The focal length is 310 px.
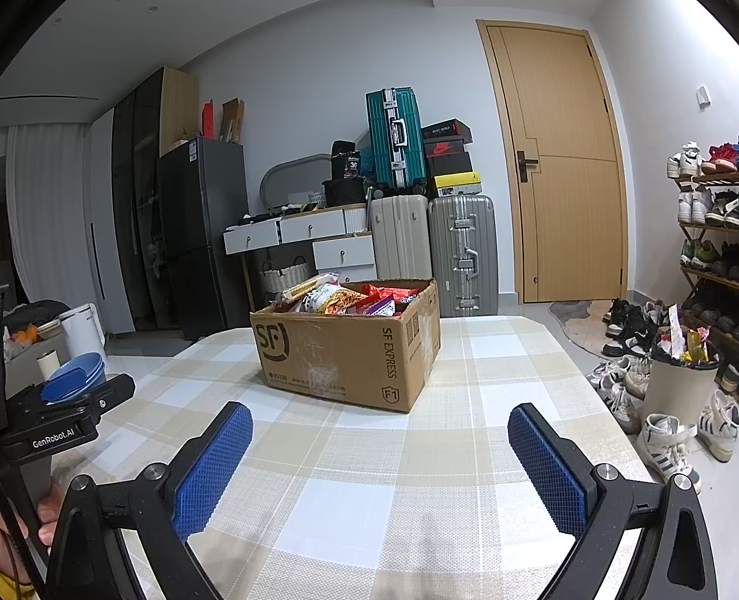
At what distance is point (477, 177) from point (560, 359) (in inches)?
66.96

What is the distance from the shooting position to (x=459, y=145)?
177.8 centimetres

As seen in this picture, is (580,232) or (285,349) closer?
(285,349)

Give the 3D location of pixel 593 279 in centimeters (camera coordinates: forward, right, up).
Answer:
(216.5, 189.8, 20.4)

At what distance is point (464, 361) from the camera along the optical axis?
0.410m

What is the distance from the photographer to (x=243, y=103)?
2.334 meters

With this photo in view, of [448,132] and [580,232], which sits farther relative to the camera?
[580,232]

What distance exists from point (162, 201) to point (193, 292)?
86.3 cm

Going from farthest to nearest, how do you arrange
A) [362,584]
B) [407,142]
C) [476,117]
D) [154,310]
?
[154,310]
[476,117]
[407,142]
[362,584]

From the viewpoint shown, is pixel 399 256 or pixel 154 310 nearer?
pixel 399 256

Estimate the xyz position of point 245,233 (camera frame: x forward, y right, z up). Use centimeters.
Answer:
(199.2, -84.7, 46.4)

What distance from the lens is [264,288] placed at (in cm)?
213.4

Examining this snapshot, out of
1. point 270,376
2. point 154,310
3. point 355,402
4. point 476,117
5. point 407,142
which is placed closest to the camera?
point 355,402

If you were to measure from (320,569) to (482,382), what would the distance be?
276 mm

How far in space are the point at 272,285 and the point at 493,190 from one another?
178.4 cm

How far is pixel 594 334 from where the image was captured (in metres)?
1.524

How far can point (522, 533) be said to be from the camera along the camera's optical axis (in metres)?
0.141

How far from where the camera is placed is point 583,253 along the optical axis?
213.8 cm

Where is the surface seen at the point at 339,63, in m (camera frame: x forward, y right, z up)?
(2.128, -0.272, 2.062)

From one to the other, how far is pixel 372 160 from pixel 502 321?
1.635 meters

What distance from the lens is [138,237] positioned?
2.344m

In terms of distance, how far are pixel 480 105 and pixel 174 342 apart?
322.0 centimetres

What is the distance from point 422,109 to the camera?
6.977 ft
